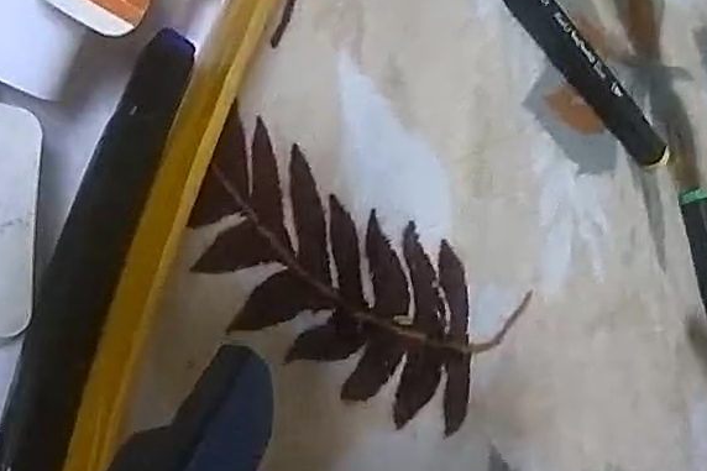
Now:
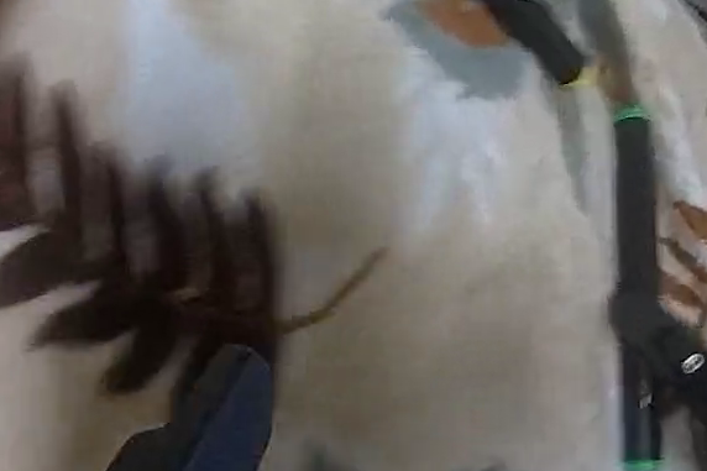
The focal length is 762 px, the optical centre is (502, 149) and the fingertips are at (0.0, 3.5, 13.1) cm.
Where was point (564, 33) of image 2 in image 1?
[647, 123]
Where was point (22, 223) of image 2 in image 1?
[271, 258]
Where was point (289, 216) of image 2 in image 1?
[470, 263]
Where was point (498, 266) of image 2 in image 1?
[610, 309]
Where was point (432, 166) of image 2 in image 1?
[561, 227]
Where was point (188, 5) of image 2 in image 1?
[385, 87]
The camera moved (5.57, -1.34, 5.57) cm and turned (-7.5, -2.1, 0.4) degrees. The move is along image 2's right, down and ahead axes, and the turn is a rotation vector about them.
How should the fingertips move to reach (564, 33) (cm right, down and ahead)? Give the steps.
Same point in image 1: (647, 123)
Lens distortion: small
Without the rotation = (647, 123) rotated by (7.5, 2.1, -0.4) degrees = (678, 20)
Disparity in x = 678 - 564 = 114 px
Pixels from centre = 678 - 502 = 176 px
Depth = (focal length * move right - pixels from centre * move ahead) / disparity = (762 * 5.57 - 176 * 5.57) / 114 = (4244.34 - 980.32) / 114 = 3264.02 / 114 = 28.6 cm
Right of the camera = (x - centre x) * depth / focal length = (564 - 502) * 28.6 / 762 = 2.3 cm
Down from the camera = (y - centre y) * depth / focal length = (33 - 149) * 28.6 / 762 = -4.4 cm
Offset = (right, down, depth) - fingertips = (2.3, -4.4, 28.6) - (0.0, 3.5, 13.1) = (2.3, -7.9, 15.5) cm
Would the fingertips close on that exact spot? no
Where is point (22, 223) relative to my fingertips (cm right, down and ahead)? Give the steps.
Same point in image 1: (271, 258)
Lens distortion: too large to triangulate
Depth: about 15.1 cm
Right of the camera: about -11.1 cm
Down from the camera: about 1.7 cm
Offset = (right, down, depth) - fingertips = (-11.1, 1.7, 15.1) - (0.0, 3.5, 13.1) = (-11.1, -1.8, 2.0) cm
Would the fingertips close on that exact spot? no
